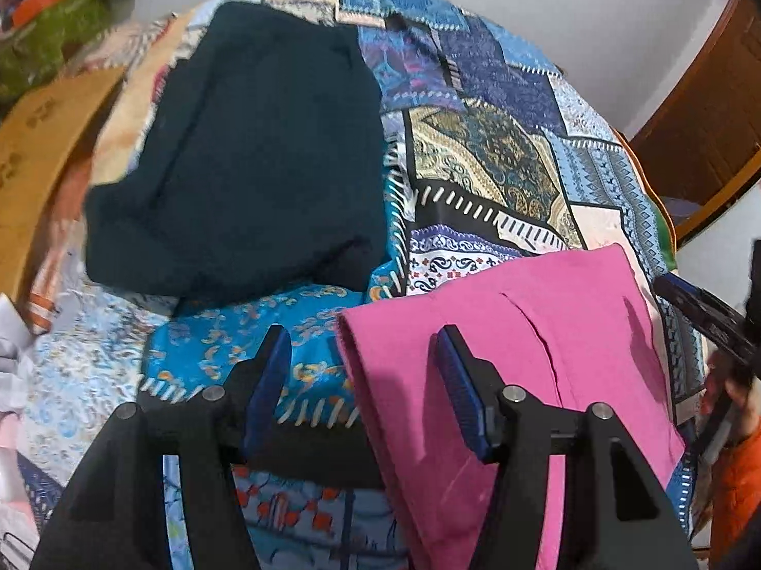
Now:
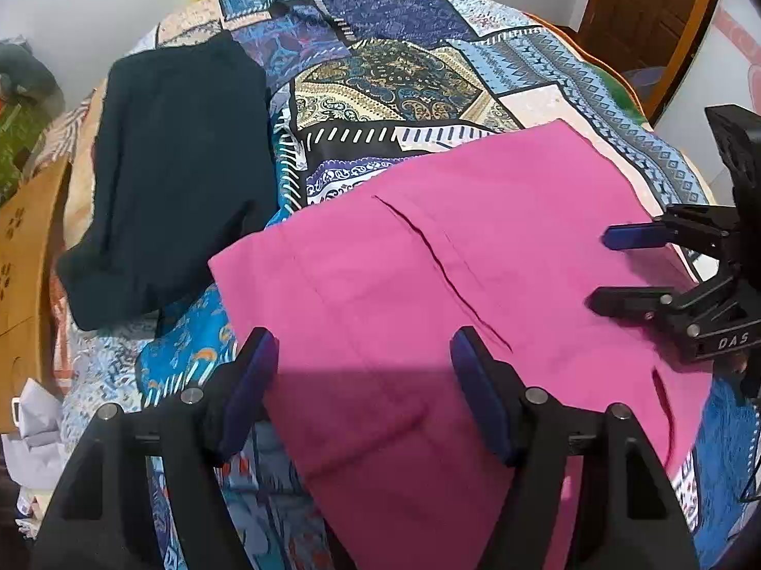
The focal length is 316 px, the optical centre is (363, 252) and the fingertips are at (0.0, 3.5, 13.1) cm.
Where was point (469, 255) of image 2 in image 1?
[570, 369]
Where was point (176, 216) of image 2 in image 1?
[259, 209]
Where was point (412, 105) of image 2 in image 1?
[516, 194]
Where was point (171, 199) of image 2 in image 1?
[255, 186]
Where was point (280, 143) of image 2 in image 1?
[389, 179]
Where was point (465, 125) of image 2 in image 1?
[549, 231]
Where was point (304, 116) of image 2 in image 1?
[424, 164]
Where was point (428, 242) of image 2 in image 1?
[550, 354]
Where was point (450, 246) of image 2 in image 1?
[562, 361]
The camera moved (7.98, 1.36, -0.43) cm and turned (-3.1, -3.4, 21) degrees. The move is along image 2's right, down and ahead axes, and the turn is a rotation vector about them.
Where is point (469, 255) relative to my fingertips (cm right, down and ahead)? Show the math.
Same point in image 1: (570, 369)
Lens distortion: too large to triangulate
Depth ≈ 14.6 cm
Right of the camera ≈ 5.1 cm
Down from the camera ≈ 0.1 cm
From the fingertips = (right, down, depth) - fingertips = (5.1, 0.1, 14.6) - (0.0, 3.5, 13.1) = (5.1, -3.4, 1.5) cm
Is that point where the fingertips would close? no
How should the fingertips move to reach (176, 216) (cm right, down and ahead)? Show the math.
Same point in image 1: (259, 209)
Lens distortion: too large to triangulate
Depth ≈ 21.9 cm
Right of the camera ≈ -14.9 cm
Down from the camera ≈ -2.9 cm
From the fingertips = (right, down, depth) - fingertips = (-14.9, -2.9, 21.9) - (0.0, 3.5, 13.1) = (-14.9, -6.4, 8.8) cm
Is that point where the fingertips would close? no
